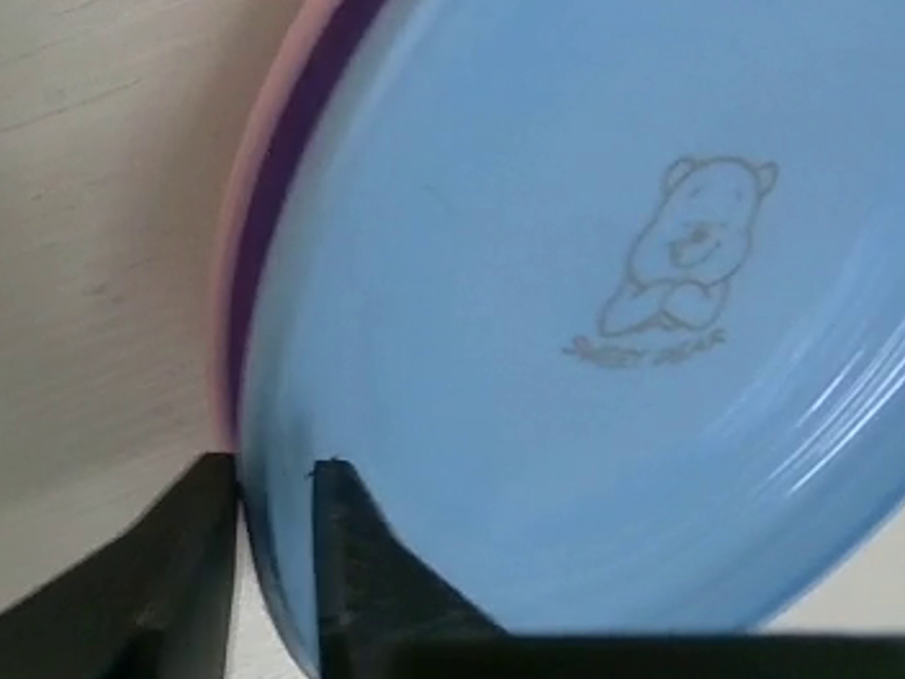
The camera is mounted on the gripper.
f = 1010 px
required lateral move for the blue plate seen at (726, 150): right
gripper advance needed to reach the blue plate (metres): 0.06
